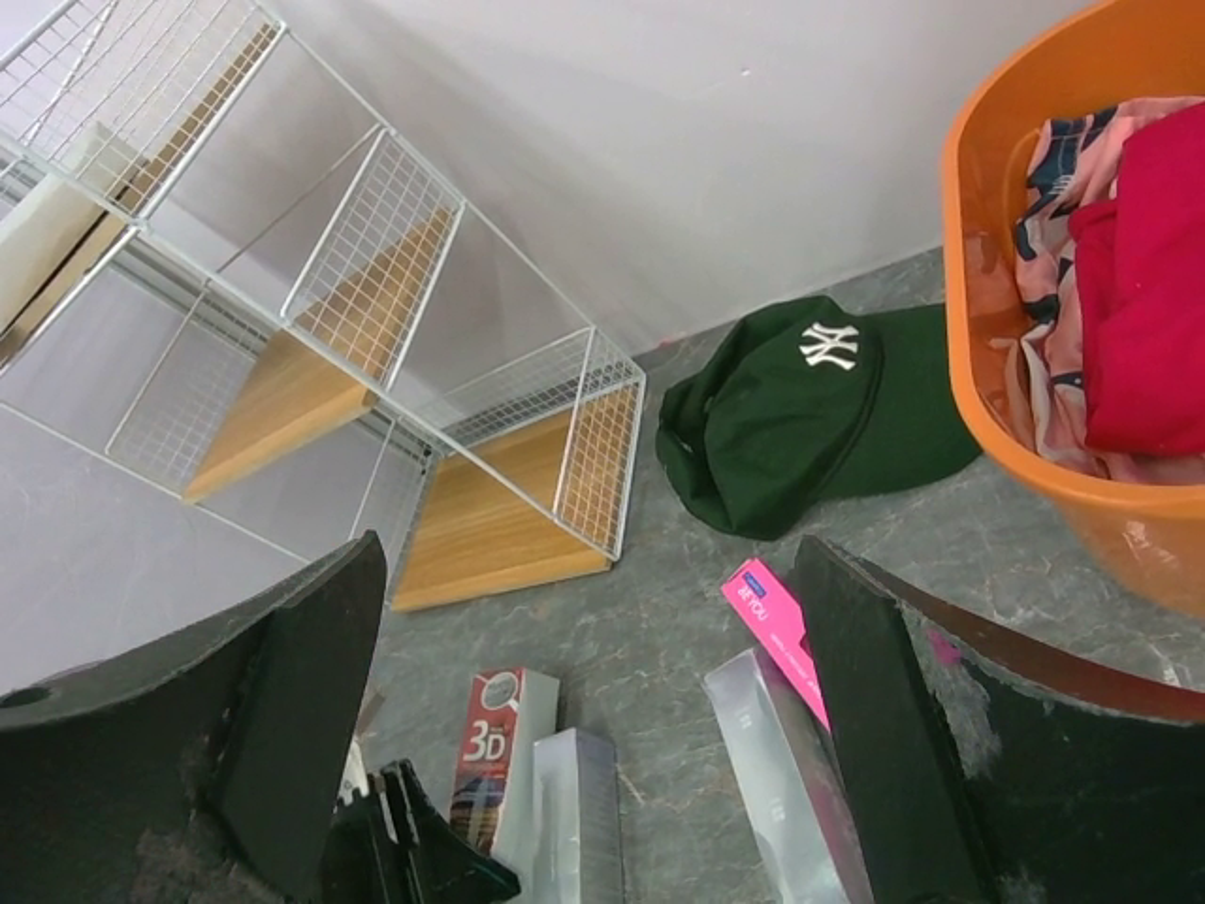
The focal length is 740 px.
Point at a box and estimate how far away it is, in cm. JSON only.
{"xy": [578, 855], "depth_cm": 43.8}
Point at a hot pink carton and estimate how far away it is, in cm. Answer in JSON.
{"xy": [772, 613], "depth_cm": 44.7}
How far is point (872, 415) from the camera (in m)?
0.470
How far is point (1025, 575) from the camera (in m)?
0.402
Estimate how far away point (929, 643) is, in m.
0.093
